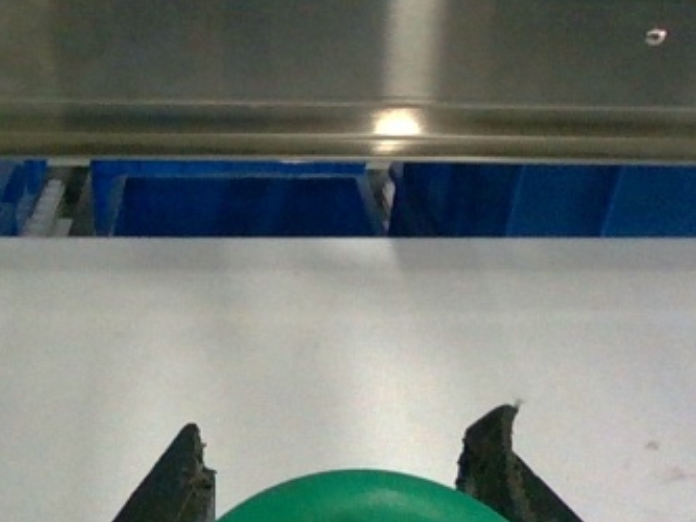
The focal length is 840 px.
[request] If I'm looking through this camera, how far away is the rail at (x=247, y=57) in inches?
[reply] 16.7
[request] Along the viewing direction, how far away is the spot at (x=299, y=447) in inches?
[reply] 16.0
[request] depth from camera for the spot at (x=671, y=136)
In inches, please.
[reply] 19.1
